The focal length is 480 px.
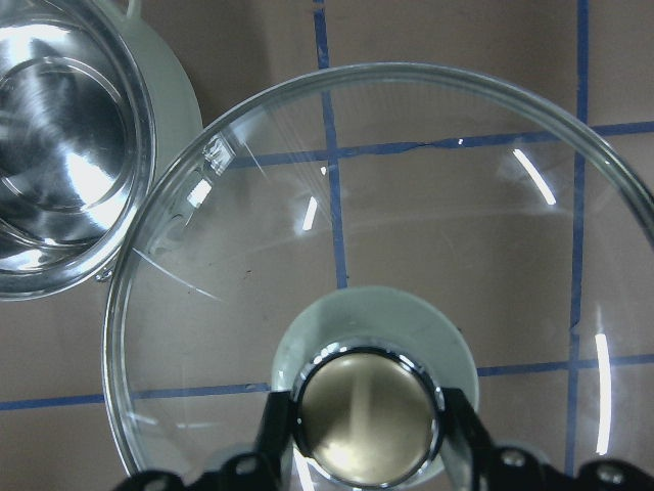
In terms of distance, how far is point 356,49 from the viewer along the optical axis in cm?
43.4

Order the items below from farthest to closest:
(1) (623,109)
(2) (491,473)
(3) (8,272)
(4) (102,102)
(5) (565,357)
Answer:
(5) (565,357)
(1) (623,109)
(4) (102,102)
(3) (8,272)
(2) (491,473)

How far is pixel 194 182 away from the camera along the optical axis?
21.6 cm

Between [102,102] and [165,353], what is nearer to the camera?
[102,102]

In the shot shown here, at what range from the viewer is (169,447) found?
0.756ft

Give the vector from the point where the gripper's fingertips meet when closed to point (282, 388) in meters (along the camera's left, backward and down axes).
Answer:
(0.029, -0.015, -0.005)

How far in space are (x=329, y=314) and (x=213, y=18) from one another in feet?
1.181

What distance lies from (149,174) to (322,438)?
244mm

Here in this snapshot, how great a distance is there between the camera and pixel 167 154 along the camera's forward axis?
33.9cm

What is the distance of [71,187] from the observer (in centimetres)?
42.3

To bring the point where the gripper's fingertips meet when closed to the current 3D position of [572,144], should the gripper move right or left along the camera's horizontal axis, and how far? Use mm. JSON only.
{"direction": "right", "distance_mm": 87}

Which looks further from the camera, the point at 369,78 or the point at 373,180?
the point at 373,180

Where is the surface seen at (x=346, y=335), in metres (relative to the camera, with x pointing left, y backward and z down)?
(-0.006, -0.173, 0.032)

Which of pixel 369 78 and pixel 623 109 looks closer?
pixel 369 78

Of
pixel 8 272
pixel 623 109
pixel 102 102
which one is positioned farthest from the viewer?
pixel 623 109

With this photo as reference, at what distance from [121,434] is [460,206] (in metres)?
0.354

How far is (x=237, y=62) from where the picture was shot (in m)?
0.438

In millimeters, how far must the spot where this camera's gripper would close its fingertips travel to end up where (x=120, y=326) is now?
119

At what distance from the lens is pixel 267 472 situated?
0.109 meters

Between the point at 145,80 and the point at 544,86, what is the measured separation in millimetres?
344

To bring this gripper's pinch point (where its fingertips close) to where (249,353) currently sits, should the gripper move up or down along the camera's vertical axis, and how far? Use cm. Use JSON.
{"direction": "down", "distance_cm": 5.2}

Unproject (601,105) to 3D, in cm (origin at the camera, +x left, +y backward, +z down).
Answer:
(-25.2, -43.9, -12.9)

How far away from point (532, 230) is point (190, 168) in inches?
14.31

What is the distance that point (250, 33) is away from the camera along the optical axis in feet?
1.420

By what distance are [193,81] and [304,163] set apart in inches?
5.01

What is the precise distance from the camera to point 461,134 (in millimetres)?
445

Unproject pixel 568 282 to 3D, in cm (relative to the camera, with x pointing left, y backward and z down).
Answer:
(-23.8, -47.2, 3.7)
